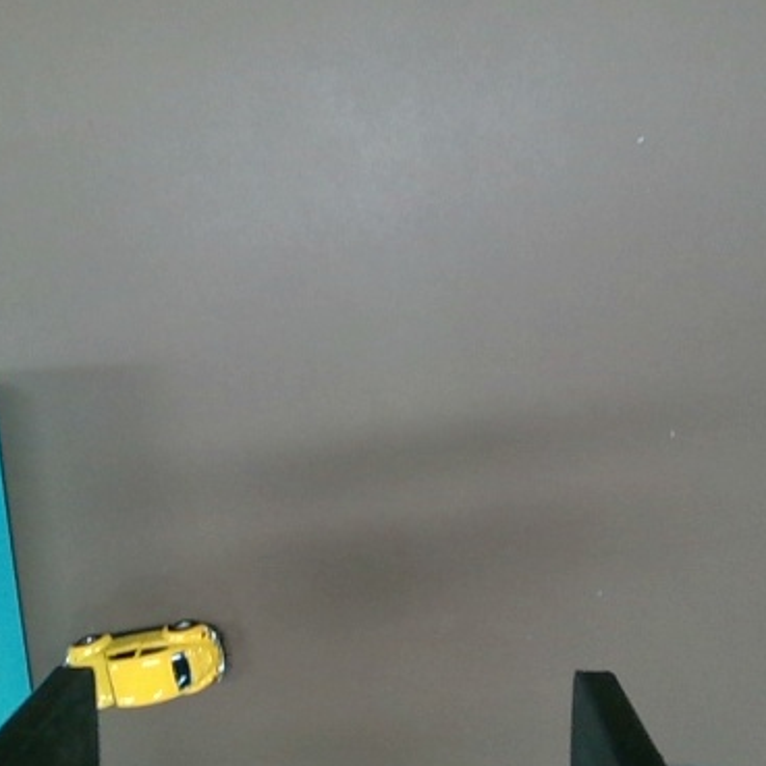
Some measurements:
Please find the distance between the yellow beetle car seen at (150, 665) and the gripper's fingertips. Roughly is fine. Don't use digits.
sixteen inches
